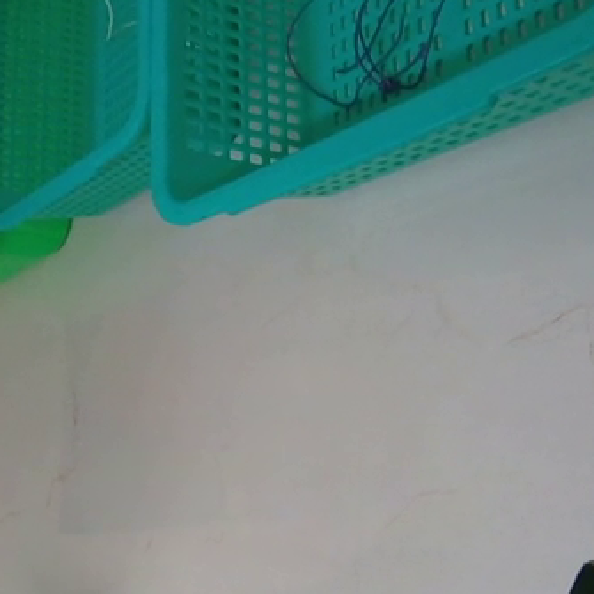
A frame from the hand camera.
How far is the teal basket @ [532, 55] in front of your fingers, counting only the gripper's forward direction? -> roughly 0.173 m
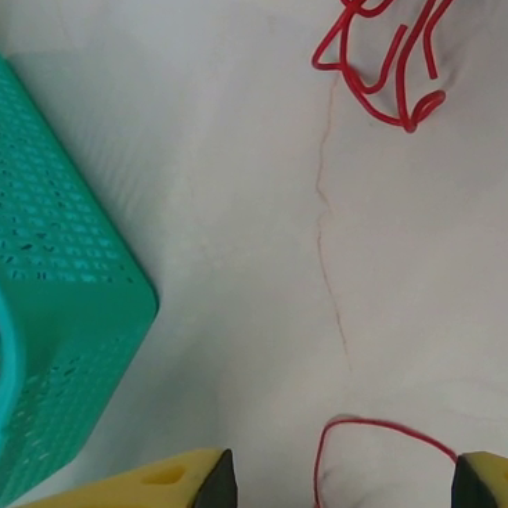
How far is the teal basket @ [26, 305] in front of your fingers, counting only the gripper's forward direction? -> roughly 0.141 m
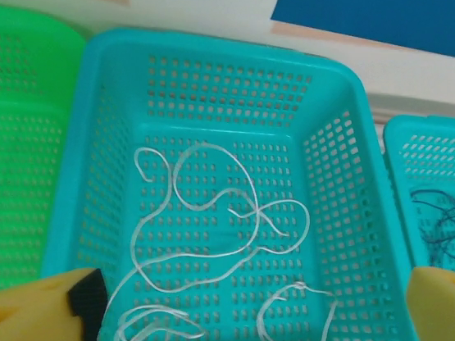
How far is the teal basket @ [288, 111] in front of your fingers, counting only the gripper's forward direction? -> roughly 0.288 m
